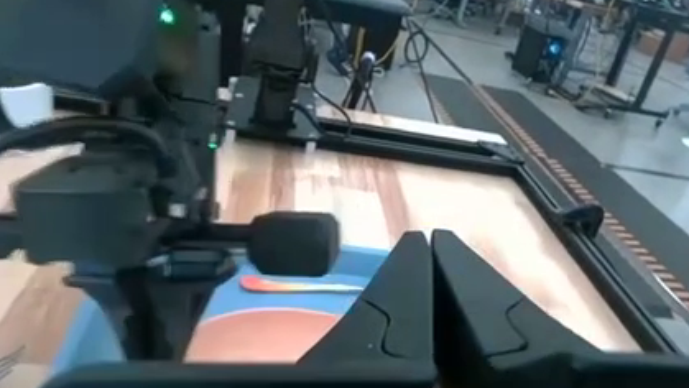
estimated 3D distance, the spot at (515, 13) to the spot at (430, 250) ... 549.0 cm
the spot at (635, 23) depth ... 449.6 cm
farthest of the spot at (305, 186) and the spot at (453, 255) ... the spot at (305, 186)
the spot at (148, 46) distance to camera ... 19.6 cm
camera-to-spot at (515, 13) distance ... 503.0 cm
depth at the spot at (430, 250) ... 9.3 cm
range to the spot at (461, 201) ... 66.5 cm
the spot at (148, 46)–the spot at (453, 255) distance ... 15.3 cm
